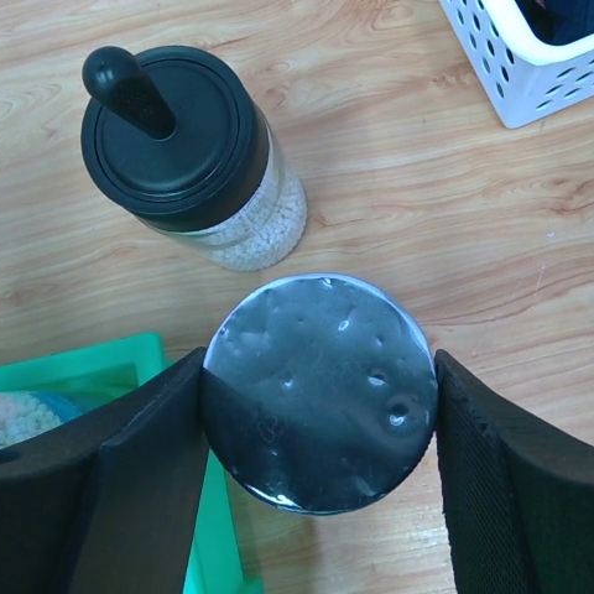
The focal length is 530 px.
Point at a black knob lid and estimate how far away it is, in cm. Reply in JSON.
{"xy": [119, 86], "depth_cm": 14.6}
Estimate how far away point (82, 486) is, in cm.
7.5
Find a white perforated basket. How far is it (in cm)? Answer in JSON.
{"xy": [538, 77], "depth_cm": 21.4}
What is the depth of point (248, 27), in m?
0.30
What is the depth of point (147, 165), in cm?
18.0
